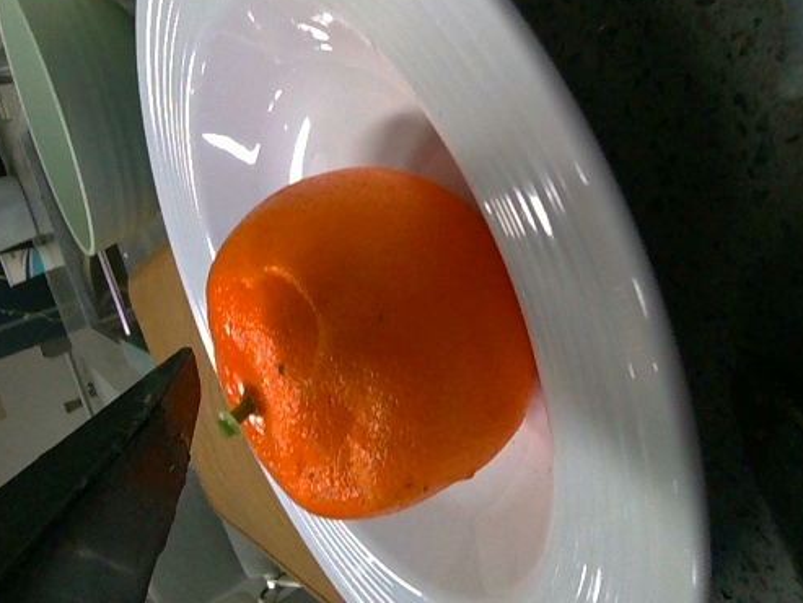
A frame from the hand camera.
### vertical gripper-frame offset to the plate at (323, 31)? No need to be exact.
up by 3 cm

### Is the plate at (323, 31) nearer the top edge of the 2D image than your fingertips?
yes

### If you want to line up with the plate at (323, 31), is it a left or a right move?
left

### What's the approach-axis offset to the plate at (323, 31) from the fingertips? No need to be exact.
7 cm

